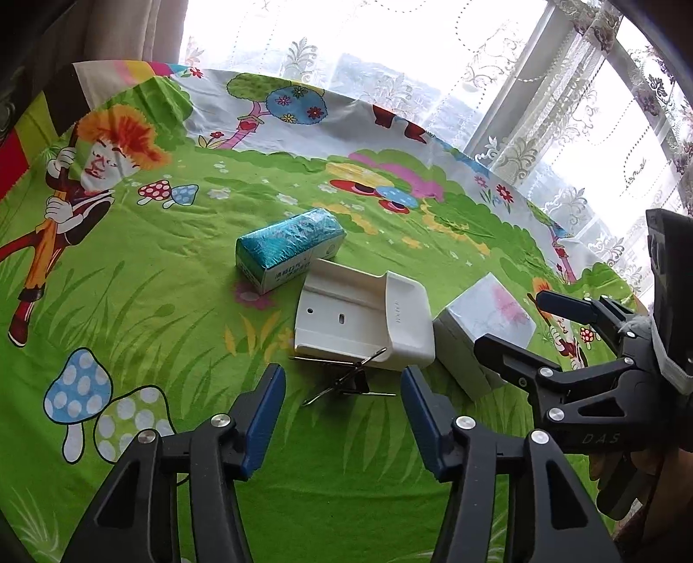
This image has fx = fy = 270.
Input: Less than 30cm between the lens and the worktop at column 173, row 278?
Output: Yes
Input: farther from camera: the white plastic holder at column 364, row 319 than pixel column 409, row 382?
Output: Yes
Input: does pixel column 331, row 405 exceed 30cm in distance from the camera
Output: No
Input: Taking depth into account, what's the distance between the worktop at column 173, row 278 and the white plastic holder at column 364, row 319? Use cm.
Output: Roughly 12.7cm
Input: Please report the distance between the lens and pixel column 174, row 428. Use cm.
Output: Roughly 10.0cm
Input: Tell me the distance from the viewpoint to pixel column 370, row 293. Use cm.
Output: Roughly 18.1cm
